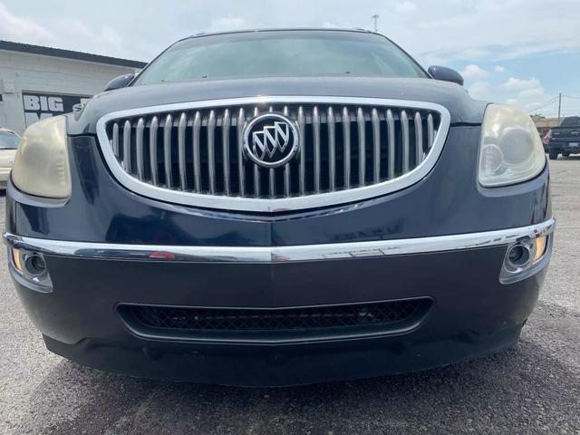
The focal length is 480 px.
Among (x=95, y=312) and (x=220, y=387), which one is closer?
(x=95, y=312)

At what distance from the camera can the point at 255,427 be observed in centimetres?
170

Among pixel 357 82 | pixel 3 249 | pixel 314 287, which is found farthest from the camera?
pixel 3 249

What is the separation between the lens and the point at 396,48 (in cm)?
294

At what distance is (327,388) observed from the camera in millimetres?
1921

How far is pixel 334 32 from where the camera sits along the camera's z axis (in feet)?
10.1

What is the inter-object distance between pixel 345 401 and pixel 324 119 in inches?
42.1

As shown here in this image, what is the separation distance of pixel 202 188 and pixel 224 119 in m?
0.23

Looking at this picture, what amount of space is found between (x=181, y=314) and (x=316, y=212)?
56cm

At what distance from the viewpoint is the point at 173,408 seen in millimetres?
1829

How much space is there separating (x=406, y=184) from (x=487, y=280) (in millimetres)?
388

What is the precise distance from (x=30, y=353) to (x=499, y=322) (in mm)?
2139

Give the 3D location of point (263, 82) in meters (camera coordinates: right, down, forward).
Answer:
(-0.09, -0.46, 1.63)

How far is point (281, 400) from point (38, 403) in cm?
97

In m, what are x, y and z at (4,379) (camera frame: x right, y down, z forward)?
(-1.25, 0.71, 2.10)

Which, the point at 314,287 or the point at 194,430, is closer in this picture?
the point at 314,287

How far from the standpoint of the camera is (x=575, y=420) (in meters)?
1.67

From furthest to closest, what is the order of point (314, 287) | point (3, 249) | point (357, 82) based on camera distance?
point (3, 249) > point (357, 82) > point (314, 287)

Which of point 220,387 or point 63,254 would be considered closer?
point 63,254

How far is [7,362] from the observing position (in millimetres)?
2262

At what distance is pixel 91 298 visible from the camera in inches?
59.0

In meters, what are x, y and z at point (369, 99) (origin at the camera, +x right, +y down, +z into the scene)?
(0.26, -0.38, 1.54)

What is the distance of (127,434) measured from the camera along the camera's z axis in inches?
65.9
